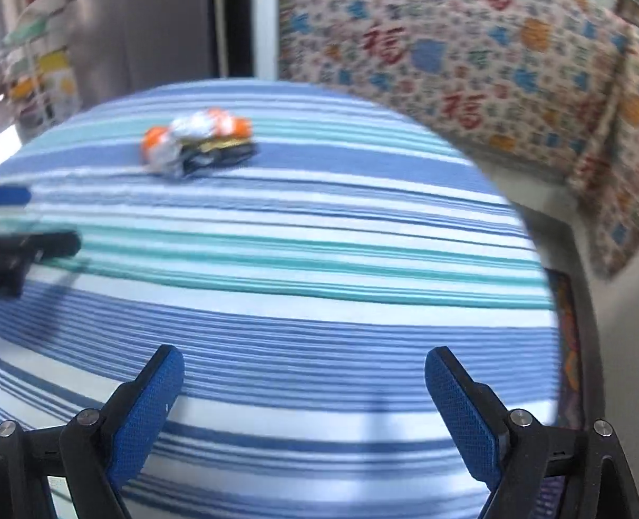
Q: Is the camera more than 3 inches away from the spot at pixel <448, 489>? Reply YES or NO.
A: YES
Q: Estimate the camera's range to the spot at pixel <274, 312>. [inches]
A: Around 7 inches.
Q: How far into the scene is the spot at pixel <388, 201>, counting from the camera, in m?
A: It's roughly 0.26 meters from the lens.
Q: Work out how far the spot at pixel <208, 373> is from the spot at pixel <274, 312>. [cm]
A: About 5 centimeters apart.
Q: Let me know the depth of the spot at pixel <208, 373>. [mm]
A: Estimated at 148 millimeters.
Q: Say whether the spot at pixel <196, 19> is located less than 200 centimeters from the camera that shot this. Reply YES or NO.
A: YES
